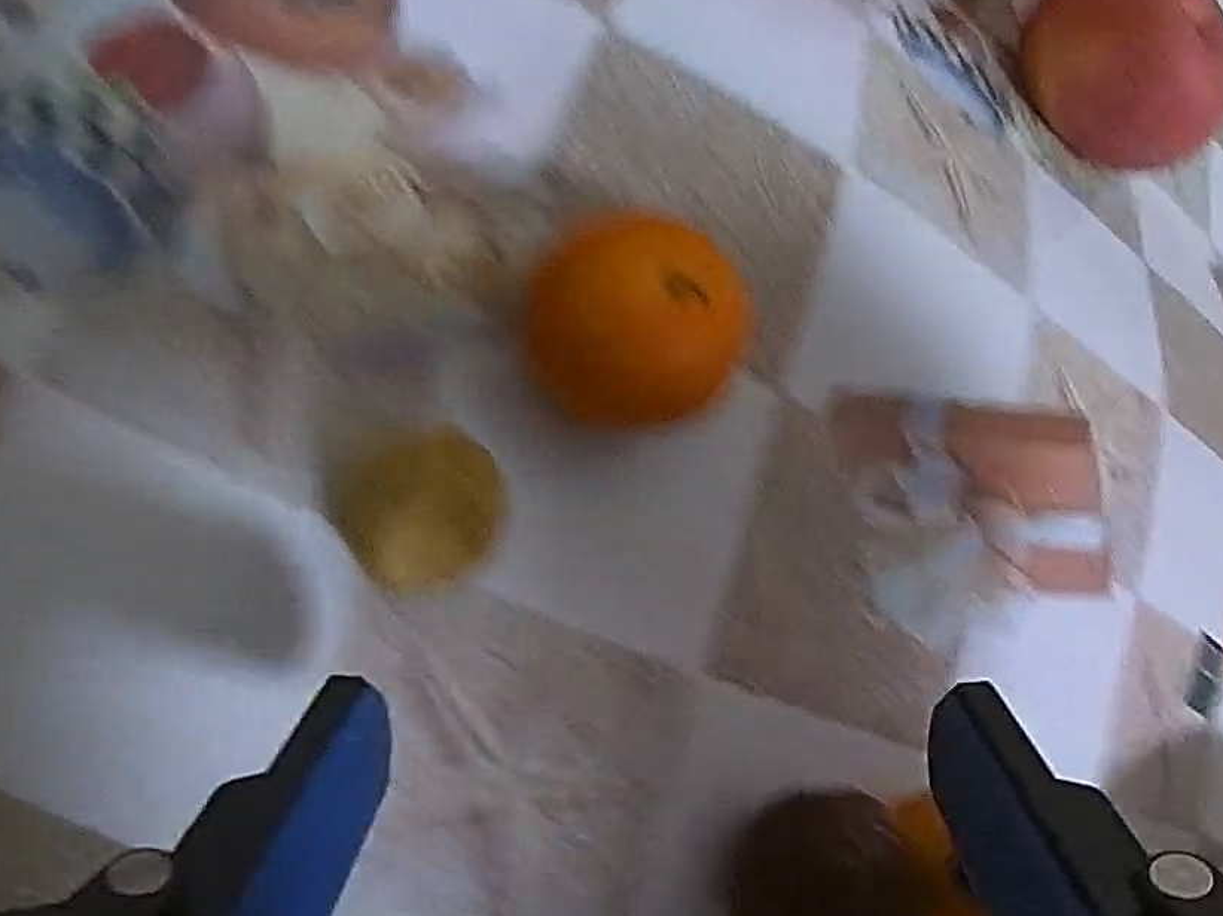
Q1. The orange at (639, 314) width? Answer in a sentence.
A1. To fit around the orange at (639, 314), the fingers should spread 1.5 inches.

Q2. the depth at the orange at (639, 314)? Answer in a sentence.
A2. The depth of the orange at (639, 314) is 5.7 inches.

